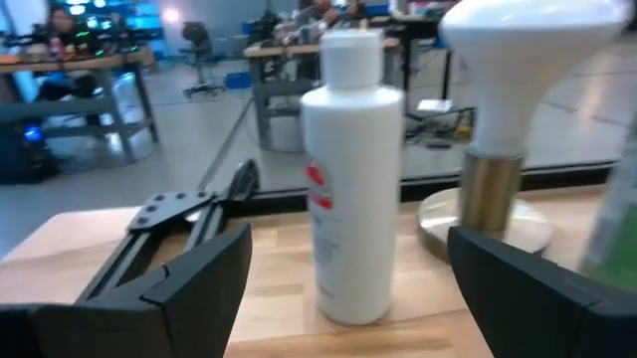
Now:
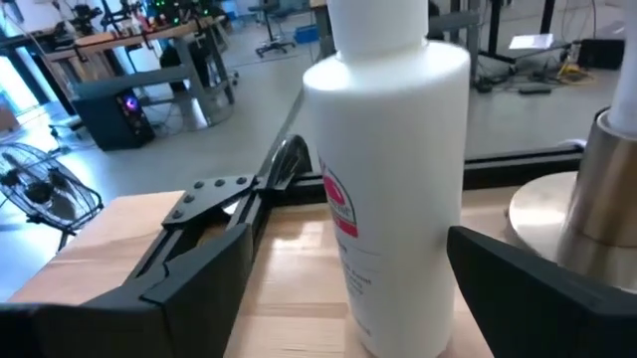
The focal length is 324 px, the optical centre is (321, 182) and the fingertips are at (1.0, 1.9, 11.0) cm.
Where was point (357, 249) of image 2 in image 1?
[331, 218]
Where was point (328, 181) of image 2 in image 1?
[312, 170]
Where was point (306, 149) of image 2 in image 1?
[256, 172]
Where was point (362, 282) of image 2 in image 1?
[331, 248]
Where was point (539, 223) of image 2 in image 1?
[439, 222]
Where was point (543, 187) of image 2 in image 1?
[439, 199]
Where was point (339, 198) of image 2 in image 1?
[320, 180]
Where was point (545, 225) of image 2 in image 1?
[443, 223]
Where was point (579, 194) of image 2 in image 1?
[461, 200]
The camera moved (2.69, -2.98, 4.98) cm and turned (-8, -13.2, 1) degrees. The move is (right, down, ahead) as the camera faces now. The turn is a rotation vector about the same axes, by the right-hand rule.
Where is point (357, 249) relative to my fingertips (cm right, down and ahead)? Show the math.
Match in image 1: (331, 218)
Lens distortion: small
Without the rotation = (331, 218) rotated by (8, 13.2, -1) degrees = (408, 172)
Shift in y = 172 − 249 = -77 px
Pixels from centre = 172 − 182 = -10 px
Depth = (focal length × move down − pixels from centre × move ahead) / shift = (324 × (-2.98) − (-10) × 4.98) / (-77) = (-965.52 − (-49.8)) / (-77) = -915.72 / (-77) = 11.9 cm
Right of the camera = (x − centre x) × depth / focal length = (357 − 321) × 11.9 / 324 = 1.3 cm
Down from the camera = (y − centre y) × depth / focal length = (249 − 182) × 11.9 / 324 = 2.5 cm
Offset = (right, down, depth) − fingertips = (1.3, 2.5, 11.9) − (1.0, 1.9, 11.0) = (0.3, 0.6, 0.9) cm
Would the fingertips close on that exact spot? maybe
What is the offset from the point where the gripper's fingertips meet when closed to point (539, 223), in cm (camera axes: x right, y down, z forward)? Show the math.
Match in image 1: (439, 222)
Lens distortion: small
Without the rotation = (439, 222) rotated by (8, 13.2, -1) degrees = (532, 175)
Shift in y = 175 − 223 = -48 px
Pixels from centre = 175 − 182 = -7 px
Depth = (focal length × move down − pixels from centre × move ahead) / shift = (324 × (-2.98) − (-7) × 4.98) / (-48) = (-965.52 − (-34.86)) / (-48) = -930.66 / (-48) = 19.4 cm
Right of the camera ≈ 13.3 cm
Down from the camera ≈ 2.5 cm
Offset = (right, down, depth) − fingertips = (13.3, 2.5, 19.4) − (1.0, 1.9, 11.0) = (12.3, 0.6, 8.4) cm
Would the fingertips close on that exact spot? no
